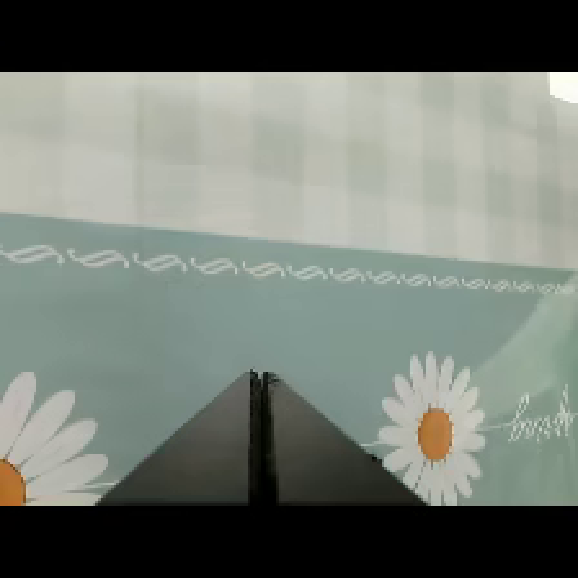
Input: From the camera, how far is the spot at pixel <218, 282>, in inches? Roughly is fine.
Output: ~14 in.
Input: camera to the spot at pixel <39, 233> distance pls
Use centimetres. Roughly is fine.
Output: ~31 cm.
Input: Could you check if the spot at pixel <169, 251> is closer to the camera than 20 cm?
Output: Nope.
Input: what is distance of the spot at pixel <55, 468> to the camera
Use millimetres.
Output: ~305 mm.
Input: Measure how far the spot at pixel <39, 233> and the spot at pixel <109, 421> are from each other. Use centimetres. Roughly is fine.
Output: ~10 cm.
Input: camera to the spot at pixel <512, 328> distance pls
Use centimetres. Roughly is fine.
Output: ~54 cm.
